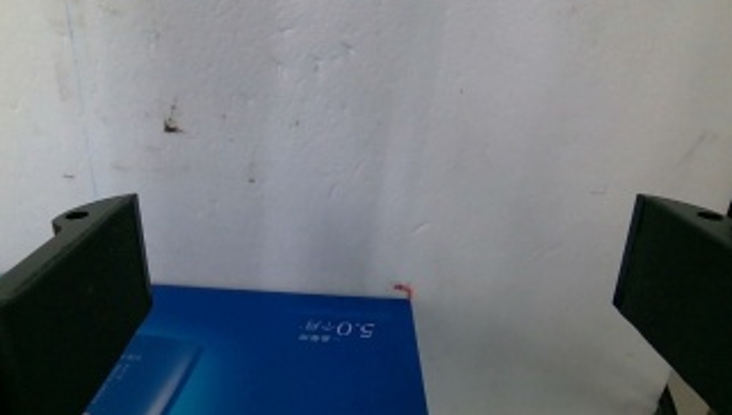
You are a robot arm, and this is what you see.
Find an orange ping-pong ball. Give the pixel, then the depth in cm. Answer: Not found.
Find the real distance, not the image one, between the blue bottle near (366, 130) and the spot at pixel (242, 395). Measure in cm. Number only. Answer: Not visible.
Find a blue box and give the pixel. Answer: (299, 386)
